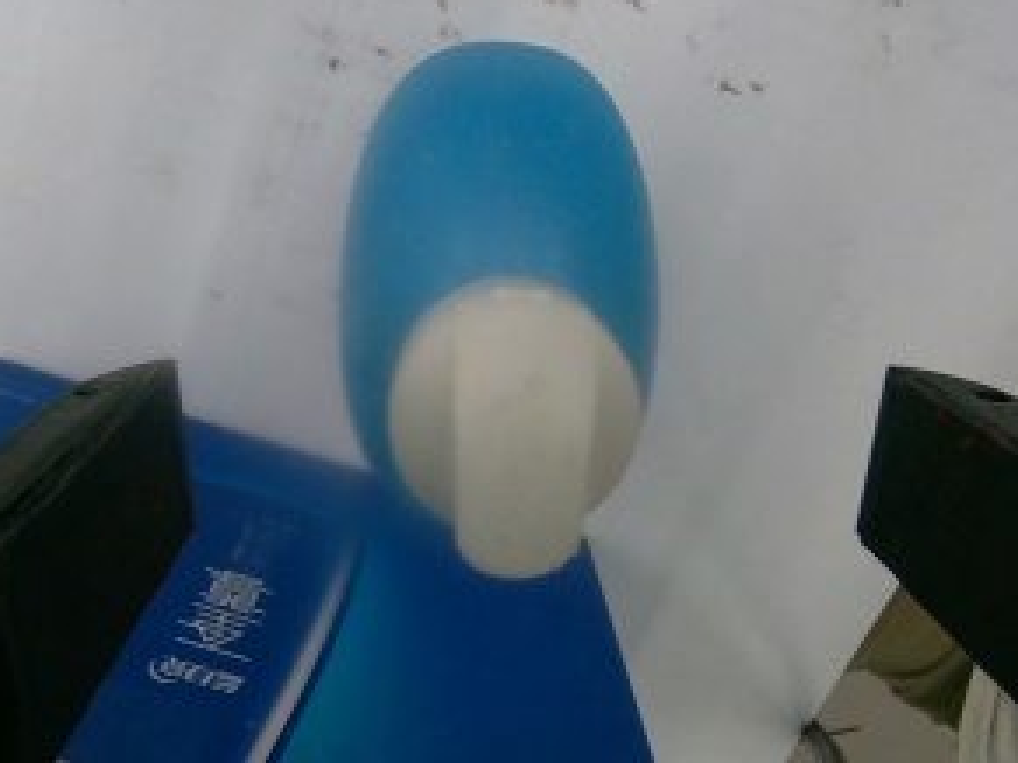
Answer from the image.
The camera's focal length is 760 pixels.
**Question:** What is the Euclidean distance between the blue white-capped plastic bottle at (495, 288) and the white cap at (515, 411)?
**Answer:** 18 mm.

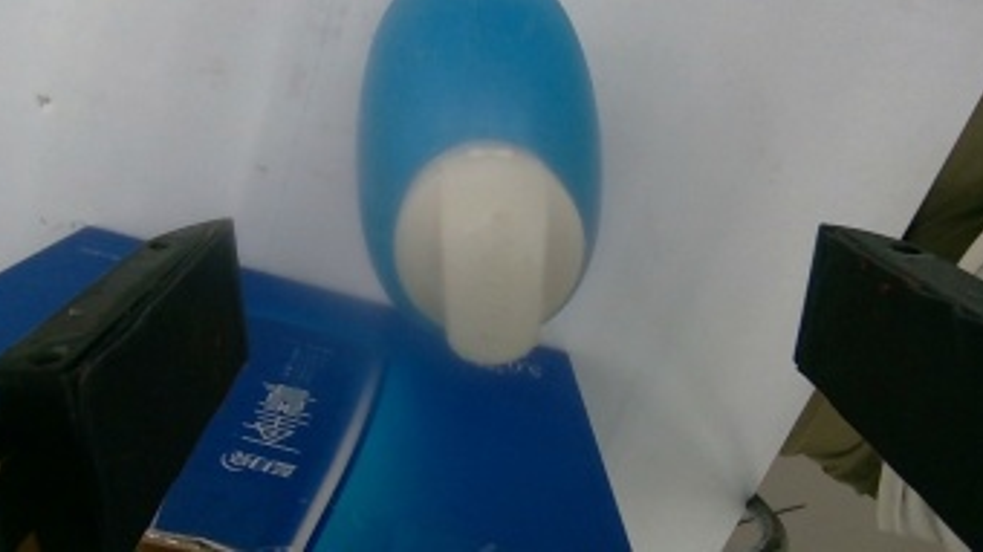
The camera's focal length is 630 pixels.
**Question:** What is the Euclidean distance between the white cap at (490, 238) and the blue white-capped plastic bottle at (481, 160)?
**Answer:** 15 mm.

